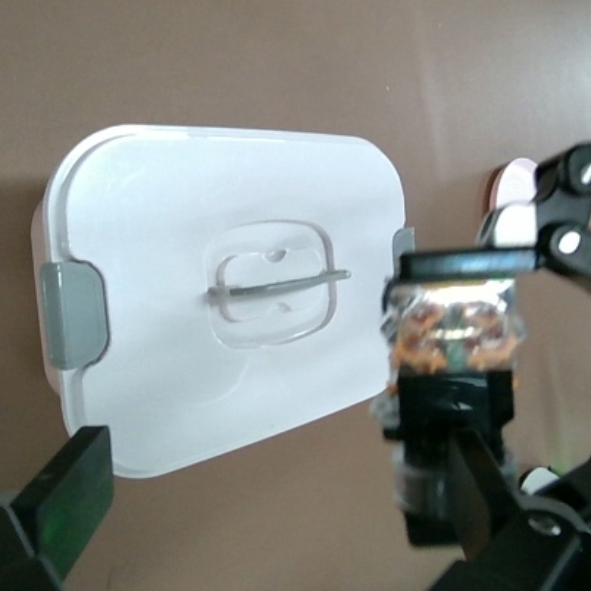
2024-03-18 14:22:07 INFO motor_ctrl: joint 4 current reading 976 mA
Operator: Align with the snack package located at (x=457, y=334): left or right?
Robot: Right!
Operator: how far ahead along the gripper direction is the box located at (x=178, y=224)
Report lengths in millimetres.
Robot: 235 mm or so.
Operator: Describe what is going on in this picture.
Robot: A white lidded container with grey side clips sits on a plain brown surface. Black robot parts reach in from the right, by a clear wrapped item with orange contents, and another dark gripper part shows at the lower left. Some pale round items are partly visible near the right edge.
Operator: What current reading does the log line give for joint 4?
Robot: 976 mA
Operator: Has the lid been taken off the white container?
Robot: No, the lid is on the container.
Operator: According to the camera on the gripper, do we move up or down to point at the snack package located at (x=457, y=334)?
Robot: Move the hand up.
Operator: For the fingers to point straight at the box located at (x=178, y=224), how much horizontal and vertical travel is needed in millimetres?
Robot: Just 84 mm to the left and 56 mm up.
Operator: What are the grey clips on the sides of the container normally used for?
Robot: They hold the lid shut.
